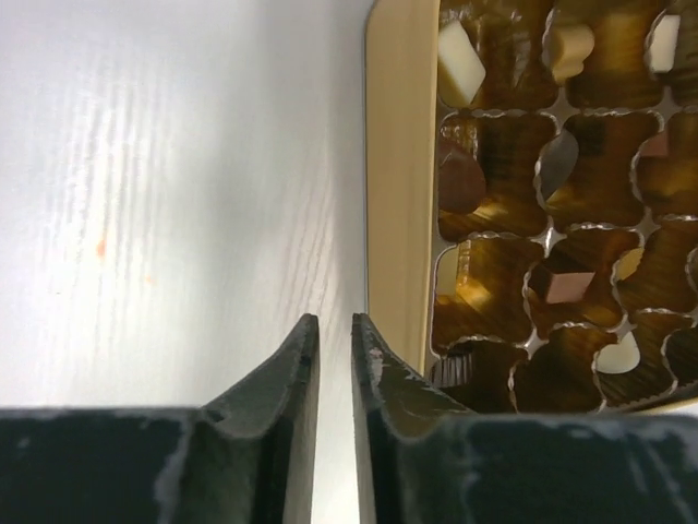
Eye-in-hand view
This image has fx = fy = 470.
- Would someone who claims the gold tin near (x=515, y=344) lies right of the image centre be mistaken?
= no
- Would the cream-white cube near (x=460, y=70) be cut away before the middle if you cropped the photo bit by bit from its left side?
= no
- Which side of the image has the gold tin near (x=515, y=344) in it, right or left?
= right
